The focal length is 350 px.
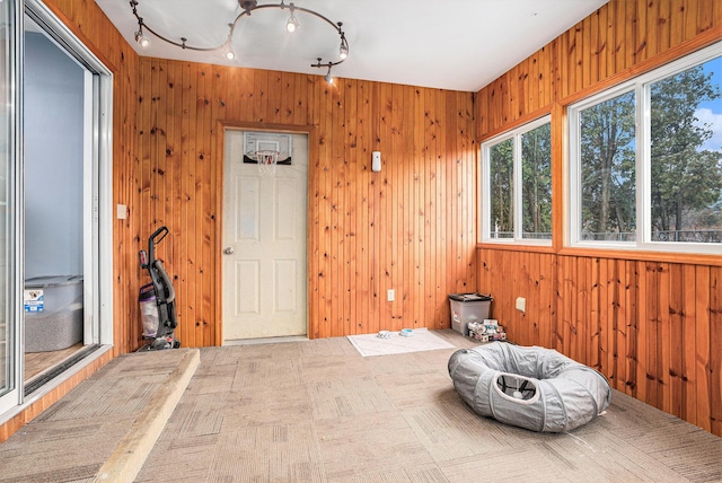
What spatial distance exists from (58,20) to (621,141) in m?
3.84

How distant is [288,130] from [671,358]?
3.59 metres

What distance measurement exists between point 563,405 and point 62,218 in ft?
12.5

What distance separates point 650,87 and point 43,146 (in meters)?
4.54

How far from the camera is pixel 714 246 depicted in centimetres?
196

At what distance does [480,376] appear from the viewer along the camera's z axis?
2.14 metres

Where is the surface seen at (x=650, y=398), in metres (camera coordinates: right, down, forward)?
(1.86, 1.01, 2.26)

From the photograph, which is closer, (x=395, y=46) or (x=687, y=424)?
(x=687, y=424)

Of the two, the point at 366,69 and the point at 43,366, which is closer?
the point at 43,366

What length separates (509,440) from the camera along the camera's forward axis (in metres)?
1.89

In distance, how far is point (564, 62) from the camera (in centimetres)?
293

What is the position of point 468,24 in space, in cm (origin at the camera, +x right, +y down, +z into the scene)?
(87, -175, 282)

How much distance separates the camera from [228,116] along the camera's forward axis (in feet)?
11.6

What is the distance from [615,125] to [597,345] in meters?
1.65

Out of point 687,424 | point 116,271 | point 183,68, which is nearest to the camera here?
point 687,424

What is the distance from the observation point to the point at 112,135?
283cm

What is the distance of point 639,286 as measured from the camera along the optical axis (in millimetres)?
2320

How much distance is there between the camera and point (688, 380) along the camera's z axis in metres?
2.05

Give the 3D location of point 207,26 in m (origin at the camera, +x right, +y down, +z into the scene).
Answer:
(-1.25, -1.75, 2.85)

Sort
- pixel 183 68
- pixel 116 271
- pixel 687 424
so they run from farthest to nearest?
1. pixel 183 68
2. pixel 116 271
3. pixel 687 424

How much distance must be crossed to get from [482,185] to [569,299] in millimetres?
1725

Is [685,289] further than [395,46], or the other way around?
[395,46]

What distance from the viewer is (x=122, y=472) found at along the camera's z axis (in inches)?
58.9
